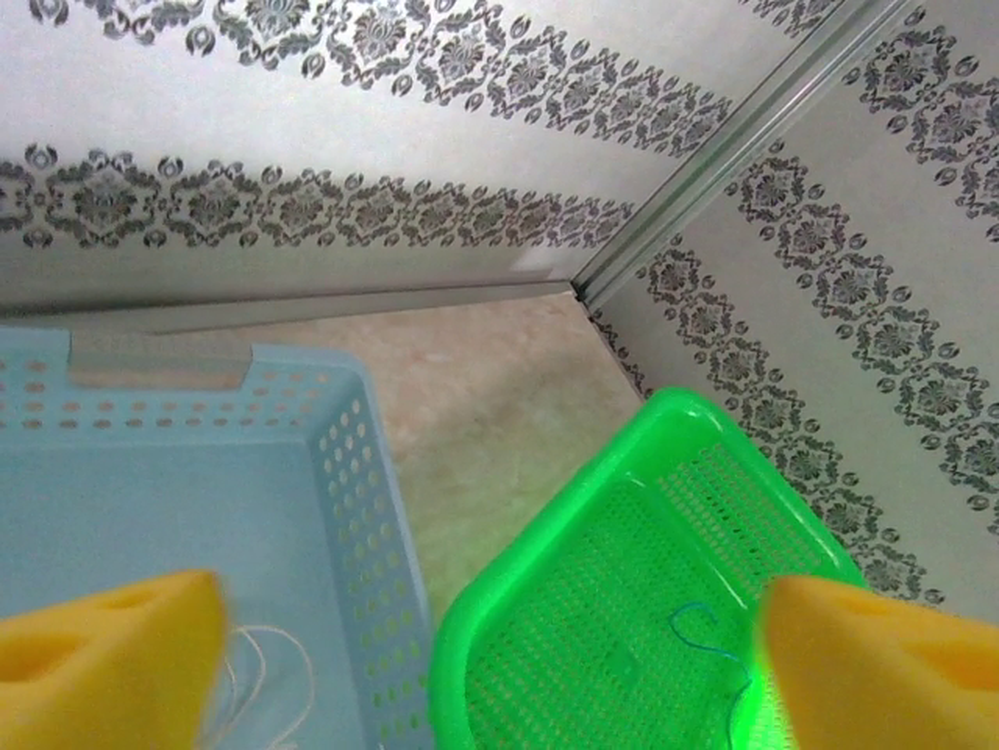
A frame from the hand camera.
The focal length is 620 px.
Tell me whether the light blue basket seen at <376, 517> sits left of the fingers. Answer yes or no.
Yes

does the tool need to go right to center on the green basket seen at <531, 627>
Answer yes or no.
Yes

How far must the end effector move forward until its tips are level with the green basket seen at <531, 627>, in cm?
23 centimeters

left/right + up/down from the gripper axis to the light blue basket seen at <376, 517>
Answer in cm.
6 centimeters left; 14 centimeters down

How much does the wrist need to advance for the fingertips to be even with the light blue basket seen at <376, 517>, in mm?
191 millimeters

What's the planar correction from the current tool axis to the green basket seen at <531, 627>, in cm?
3 centimeters right; 26 centimeters down

